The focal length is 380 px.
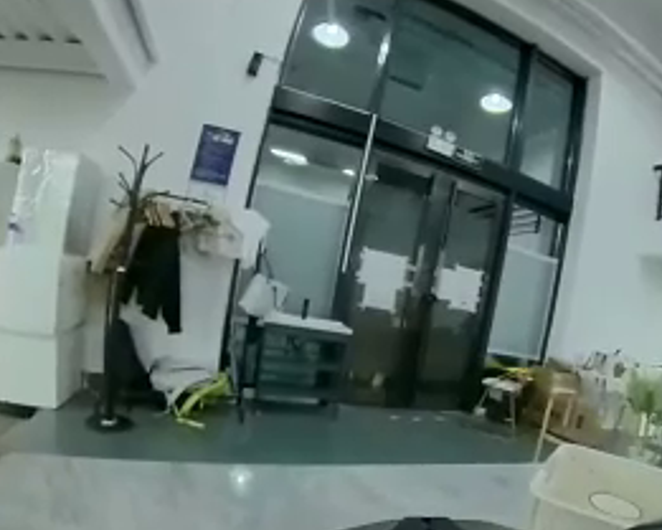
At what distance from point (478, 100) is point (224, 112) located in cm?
263.7

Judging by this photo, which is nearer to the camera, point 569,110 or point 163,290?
point 163,290

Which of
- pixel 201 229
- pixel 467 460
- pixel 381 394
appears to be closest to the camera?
pixel 467 460

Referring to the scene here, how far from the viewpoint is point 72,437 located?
6.521 ft

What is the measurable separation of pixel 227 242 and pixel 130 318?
0.947 metres

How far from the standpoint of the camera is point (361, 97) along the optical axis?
367.8cm

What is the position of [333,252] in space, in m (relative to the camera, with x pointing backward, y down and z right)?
(-3.563, -0.117, 0.019)

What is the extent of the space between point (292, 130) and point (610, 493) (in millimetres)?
3600

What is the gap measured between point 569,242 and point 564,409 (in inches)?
92.24

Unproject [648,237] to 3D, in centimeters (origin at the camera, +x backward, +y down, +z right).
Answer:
(-390.3, -52.1, 396.4)

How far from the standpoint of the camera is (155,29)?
3003 mm

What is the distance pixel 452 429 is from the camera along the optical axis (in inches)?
123.80

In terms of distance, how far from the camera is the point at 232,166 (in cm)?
311.6

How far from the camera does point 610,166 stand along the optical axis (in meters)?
3.859

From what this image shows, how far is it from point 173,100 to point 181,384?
216.8cm

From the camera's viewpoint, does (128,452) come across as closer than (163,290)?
Yes

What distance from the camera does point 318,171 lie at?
359.2 cm

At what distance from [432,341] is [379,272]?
2.919ft

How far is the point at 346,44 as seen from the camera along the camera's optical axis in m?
3.679

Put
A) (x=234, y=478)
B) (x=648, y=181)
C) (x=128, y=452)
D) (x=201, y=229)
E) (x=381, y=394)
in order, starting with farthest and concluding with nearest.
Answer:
(x=648, y=181)
(x=381, y=394)
(x=201, y=229)
(x=128, y=452)
(x=234, y=478)

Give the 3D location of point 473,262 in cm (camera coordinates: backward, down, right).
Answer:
(-383.3, -5.5, 146.2)

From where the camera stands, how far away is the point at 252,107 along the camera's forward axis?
318.1 centimetres

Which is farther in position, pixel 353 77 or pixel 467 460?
pixel 353 77
